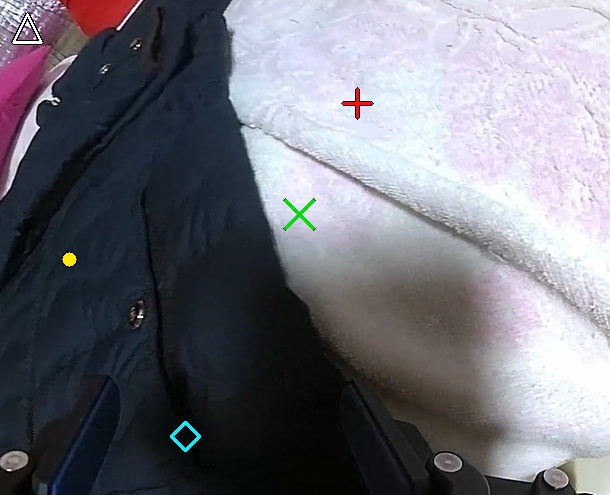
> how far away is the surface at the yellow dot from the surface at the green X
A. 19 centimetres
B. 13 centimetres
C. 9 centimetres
A
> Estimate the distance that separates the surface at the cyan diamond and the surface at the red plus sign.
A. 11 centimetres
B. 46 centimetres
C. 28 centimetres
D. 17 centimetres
D
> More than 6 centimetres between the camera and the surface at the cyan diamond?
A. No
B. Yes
B
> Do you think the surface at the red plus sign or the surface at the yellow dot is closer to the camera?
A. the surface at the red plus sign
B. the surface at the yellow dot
A
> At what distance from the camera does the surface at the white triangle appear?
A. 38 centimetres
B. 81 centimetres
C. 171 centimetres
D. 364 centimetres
B
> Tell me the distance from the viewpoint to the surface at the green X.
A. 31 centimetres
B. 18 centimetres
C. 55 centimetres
B
